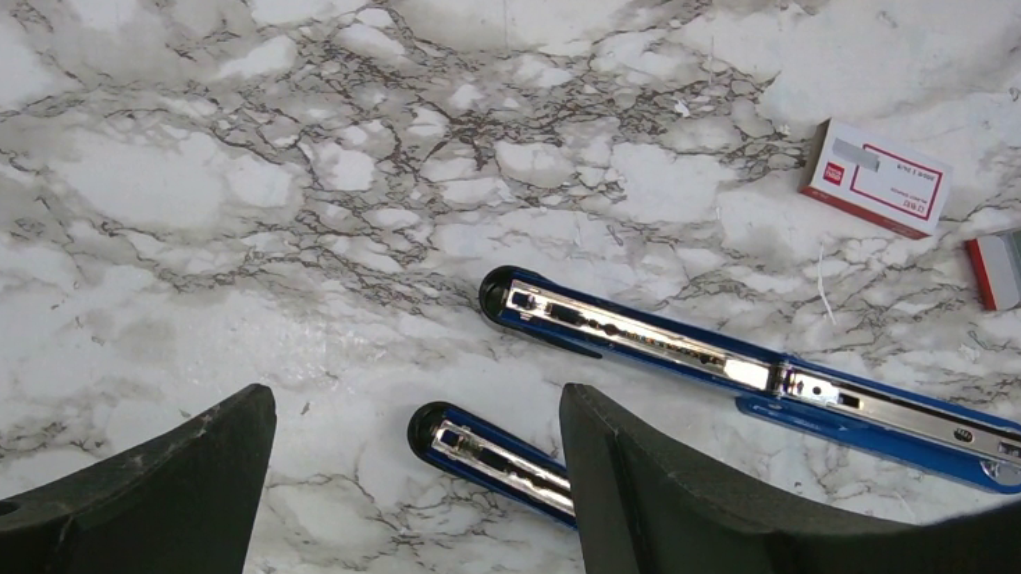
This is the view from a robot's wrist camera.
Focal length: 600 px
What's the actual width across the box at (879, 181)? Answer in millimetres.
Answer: about 42 mm
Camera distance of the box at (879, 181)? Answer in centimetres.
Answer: about 30.0 cm
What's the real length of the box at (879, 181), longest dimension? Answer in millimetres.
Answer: about 72 mm
